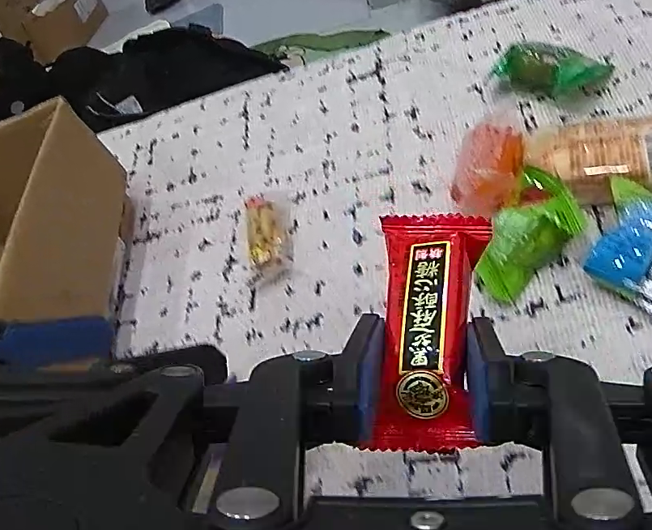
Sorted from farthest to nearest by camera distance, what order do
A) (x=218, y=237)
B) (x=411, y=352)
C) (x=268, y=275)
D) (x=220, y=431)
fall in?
1. (x=218, y=237)
2. (x=268, y=275)
3. (x=411, y=352)
4. (x=220, y=431)

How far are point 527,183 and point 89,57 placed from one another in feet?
4.796

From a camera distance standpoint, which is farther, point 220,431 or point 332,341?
point 332,341

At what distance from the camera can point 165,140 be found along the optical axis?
0.442m

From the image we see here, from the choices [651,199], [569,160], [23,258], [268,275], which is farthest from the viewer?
[268,275]

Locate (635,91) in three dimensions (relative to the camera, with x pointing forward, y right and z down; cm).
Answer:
(29.7, 17.2, -9.5)

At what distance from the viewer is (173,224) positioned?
15.57 inches

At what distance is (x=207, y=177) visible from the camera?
0.406m

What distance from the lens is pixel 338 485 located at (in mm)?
248

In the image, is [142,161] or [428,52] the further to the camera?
[142,161]

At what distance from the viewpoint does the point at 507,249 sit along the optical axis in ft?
0.843

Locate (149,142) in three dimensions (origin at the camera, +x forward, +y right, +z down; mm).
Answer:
(451, -139, -91)

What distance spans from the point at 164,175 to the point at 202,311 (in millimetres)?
135

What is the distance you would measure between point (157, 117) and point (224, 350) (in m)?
0.236

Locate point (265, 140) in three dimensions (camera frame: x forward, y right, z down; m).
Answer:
(0.402, -0.042, -0.082)

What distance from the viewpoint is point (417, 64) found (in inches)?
14.83

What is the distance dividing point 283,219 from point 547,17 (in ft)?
0.723

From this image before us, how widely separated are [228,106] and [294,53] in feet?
3.108

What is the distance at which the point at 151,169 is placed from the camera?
1.436 ft

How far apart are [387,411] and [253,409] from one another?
56 mm

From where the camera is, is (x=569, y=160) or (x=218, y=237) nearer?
(x=569, y=160)

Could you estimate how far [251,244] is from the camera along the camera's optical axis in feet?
1.095

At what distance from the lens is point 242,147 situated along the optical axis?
40.7 centimetres
